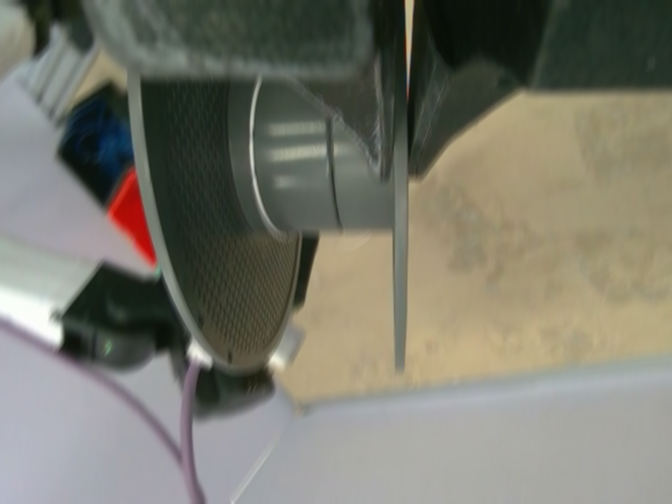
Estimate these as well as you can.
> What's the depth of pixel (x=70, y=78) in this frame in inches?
Maybe 30.1 in.
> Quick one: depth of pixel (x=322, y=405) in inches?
That's 36.8 in.
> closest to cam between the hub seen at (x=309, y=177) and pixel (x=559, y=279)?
The hub seen at (x=309, y=177) is closer.
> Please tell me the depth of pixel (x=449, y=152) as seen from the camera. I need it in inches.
19.5 in, roughly.
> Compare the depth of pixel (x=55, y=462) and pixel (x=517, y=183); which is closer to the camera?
That would be pixel (x=517, y=183).
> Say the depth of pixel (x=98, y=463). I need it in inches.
28.8 in.
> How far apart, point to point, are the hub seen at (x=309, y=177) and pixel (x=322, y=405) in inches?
I get 33.0 in.
